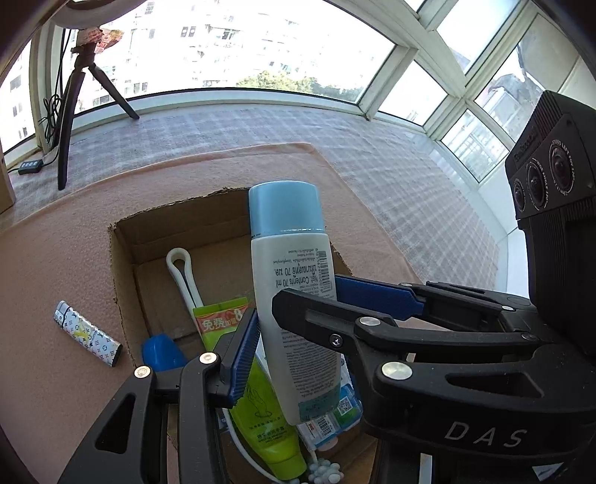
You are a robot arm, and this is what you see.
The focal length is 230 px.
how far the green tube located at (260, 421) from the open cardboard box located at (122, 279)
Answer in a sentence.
The segment joining the green tube located at (260, 421) and the open cardboard box located at (122, 279) has a length of 14.5 cm.
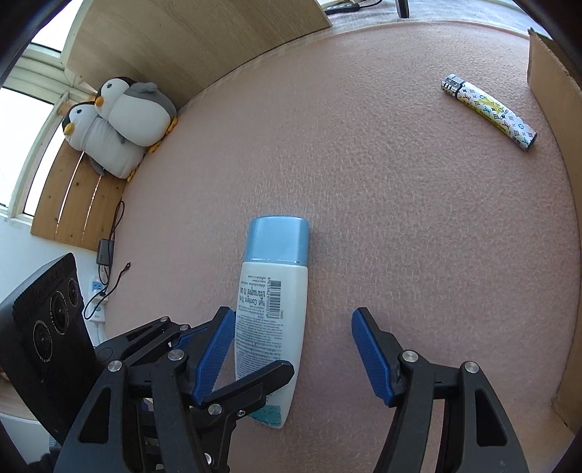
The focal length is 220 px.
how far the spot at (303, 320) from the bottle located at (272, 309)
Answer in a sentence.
The segment joining the spot at (303, 320) and the bottle located at (272, 309) has a length of 2.0 cm.
